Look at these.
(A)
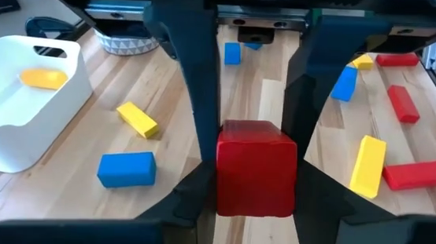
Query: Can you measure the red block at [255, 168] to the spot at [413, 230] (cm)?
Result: 5.6 cm
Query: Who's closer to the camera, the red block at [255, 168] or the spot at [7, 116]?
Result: The red block at [255, 168]
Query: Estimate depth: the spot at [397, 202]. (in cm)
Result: 29.7 cm
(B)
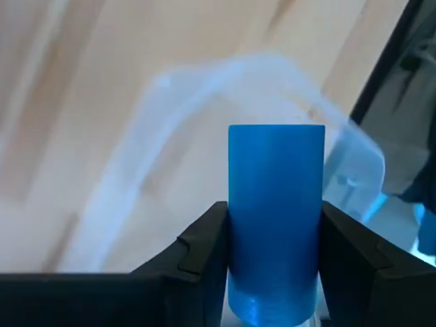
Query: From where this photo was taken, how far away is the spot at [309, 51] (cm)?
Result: 23.0 cm
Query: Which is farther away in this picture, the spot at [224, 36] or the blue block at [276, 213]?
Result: The spot at [224, 36]
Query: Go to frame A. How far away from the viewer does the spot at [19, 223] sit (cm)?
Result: 3.6 cm
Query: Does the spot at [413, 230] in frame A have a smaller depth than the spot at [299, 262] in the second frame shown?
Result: Yep
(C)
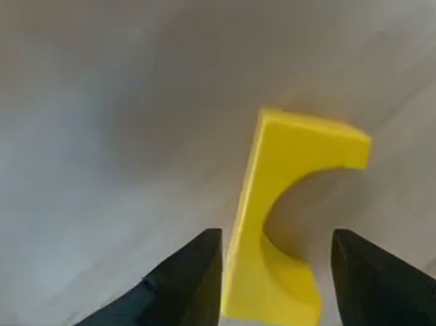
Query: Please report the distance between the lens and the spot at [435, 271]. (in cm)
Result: 14.3 cm
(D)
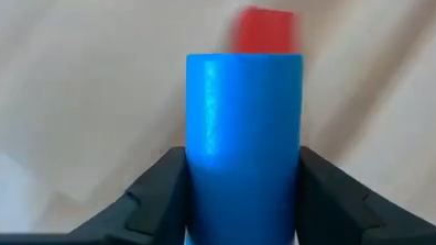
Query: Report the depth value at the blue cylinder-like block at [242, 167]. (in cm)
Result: 8.4 cm
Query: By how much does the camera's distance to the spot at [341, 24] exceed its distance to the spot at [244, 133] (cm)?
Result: 11.0 cm
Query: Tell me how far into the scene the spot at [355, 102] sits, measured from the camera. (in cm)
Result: 19.7 cm
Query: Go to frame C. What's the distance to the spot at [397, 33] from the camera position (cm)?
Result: 12.7 cm
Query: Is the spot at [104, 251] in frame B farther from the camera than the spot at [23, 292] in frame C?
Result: Yep
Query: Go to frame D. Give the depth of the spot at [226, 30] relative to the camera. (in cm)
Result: 17.8 cm
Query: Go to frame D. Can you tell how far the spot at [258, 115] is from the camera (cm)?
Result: 8.2 cm
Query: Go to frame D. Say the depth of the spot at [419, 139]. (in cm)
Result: 20.8 cm
